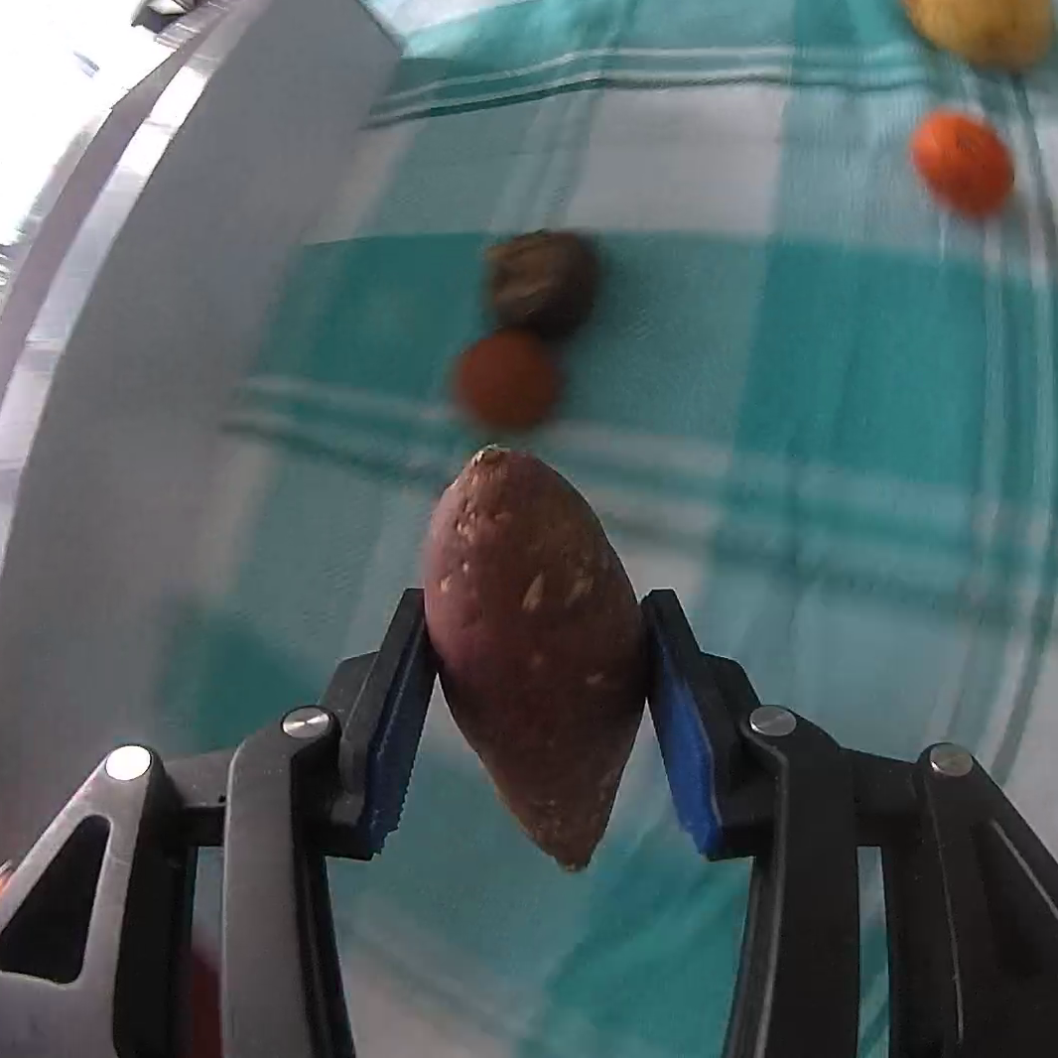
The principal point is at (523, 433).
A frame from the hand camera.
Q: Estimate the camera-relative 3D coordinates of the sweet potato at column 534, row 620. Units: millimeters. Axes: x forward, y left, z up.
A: (88, 0, -25)
